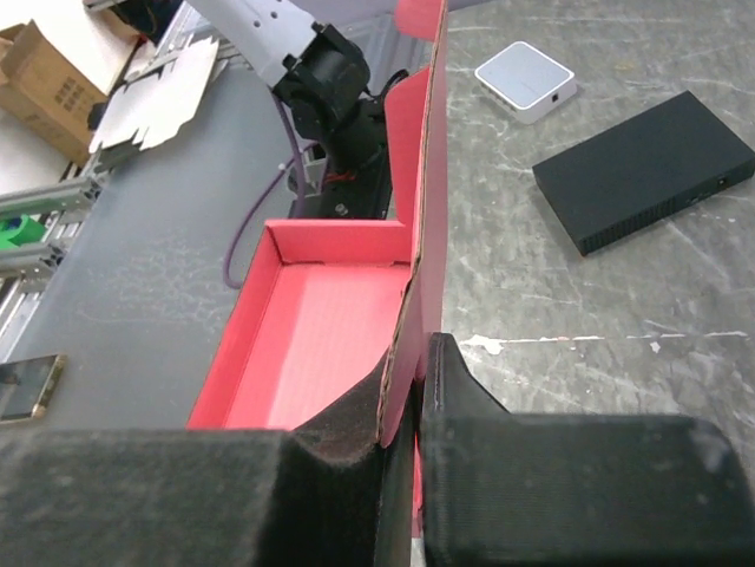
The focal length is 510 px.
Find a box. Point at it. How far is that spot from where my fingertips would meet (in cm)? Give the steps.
Where the fingertips would meet: at (428, 345), depth ~ 14.9 cm
Box: at (17, 70), depth ~ 212.1 cm
Forward = object depth - fingertip depth = 212.1 - 14.9 = 197.2 cm
Right of the fingertips ~ -179.9 cm
Down from the fingertips ~ -90.0 cm
Distance = sqrt(forward**2 + right**2 + down**2) = sqrt(197.2**2 + (-179.9)**2 + (-90.0)**2) = 281.7 cm
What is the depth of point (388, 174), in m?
0.573
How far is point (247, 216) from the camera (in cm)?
61.7
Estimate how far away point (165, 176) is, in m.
0.734
